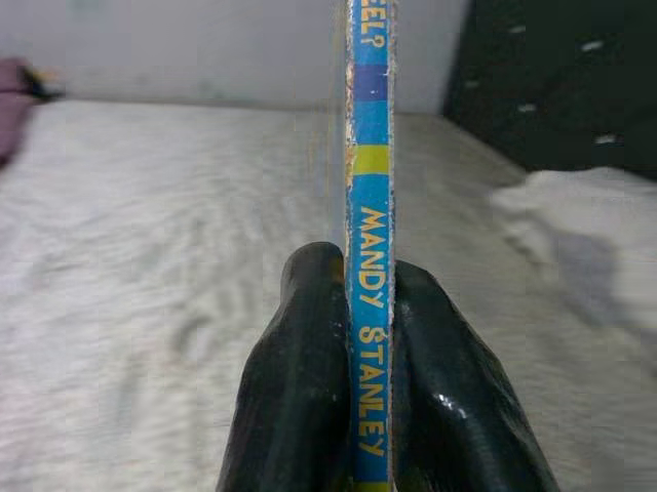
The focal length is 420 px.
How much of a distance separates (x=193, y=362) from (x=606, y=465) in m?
0.496

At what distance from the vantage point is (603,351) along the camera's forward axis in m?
0.639

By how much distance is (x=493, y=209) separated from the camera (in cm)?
86.8

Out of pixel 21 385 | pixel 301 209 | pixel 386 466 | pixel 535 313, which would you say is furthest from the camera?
pixel 301 209

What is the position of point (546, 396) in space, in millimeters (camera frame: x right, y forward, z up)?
(277, 543, -196)

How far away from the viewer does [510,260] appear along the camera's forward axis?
0.808 meters

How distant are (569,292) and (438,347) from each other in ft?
2.546

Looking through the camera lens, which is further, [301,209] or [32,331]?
[301,209]

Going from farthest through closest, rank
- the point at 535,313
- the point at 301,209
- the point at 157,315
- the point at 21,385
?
the point at 301,209, the point at 535,313, the point at 157,315, the point at 21,385

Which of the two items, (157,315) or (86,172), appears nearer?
(157,315)

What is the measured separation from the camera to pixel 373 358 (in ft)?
0.215

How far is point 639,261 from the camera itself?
0.628 metres

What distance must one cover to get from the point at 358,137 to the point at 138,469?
0.446 meters

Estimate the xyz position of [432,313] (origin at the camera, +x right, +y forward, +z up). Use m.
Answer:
(0.016, 0.069, -0.011)

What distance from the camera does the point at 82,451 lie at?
1.329 ft

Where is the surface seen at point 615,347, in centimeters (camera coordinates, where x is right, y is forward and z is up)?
(43.7, 64.5, -15.8)

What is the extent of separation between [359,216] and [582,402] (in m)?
0.611

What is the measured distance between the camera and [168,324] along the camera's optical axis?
1.806ft

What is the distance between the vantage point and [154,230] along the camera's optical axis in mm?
724

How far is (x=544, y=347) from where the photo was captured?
0.619 m

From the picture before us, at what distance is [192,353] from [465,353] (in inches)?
20.11

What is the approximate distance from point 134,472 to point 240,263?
340 millimetres

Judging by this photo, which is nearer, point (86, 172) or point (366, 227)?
point (366, 227)
